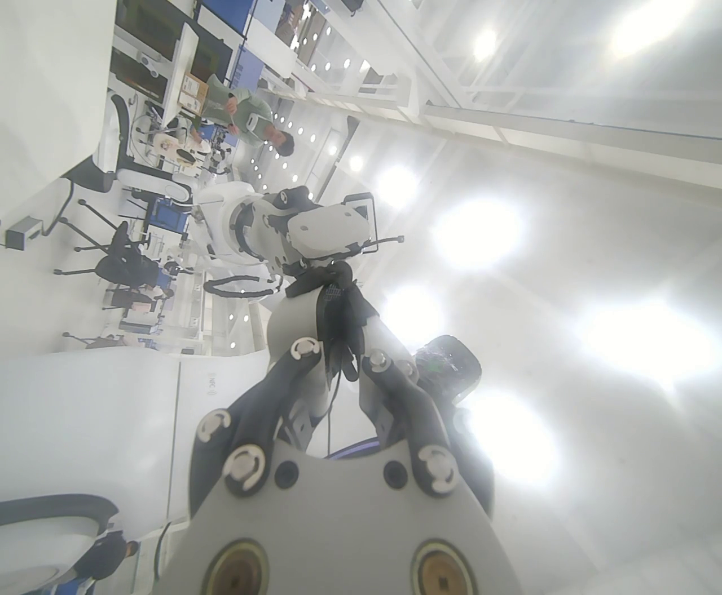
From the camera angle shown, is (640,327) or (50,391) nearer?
(50,391)

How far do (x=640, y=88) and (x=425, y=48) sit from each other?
73.88 inches

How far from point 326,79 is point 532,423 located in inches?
283.67

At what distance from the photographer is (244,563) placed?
2.06 inches

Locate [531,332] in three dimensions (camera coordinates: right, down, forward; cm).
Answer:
(160.6, 31.8, 218.8)

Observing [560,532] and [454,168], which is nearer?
[560,532]

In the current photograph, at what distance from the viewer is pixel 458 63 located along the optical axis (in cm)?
311.2

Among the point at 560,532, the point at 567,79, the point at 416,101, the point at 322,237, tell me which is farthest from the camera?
the point at 416,101

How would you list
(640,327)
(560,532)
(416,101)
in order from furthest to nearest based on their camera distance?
(416,101)
(560,532)
(640,327)

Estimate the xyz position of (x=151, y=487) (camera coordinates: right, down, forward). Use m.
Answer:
(-0.210, 0.206, 0.270)

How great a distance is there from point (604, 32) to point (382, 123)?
284.9 cm

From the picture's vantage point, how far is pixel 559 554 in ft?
5.838

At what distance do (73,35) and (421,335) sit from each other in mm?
2990

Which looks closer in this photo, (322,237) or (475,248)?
(322,237)

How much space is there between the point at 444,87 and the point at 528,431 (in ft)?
11.485

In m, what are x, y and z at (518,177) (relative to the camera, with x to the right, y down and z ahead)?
(1.760, -1.221, 2.589)

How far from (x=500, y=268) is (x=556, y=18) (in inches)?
98.52

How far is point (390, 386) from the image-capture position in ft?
0.295

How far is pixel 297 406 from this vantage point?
9.4cm

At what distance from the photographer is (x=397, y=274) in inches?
136.71

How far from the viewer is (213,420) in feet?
0.260

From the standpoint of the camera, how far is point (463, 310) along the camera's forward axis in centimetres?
268.6

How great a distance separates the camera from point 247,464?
6.5 cm
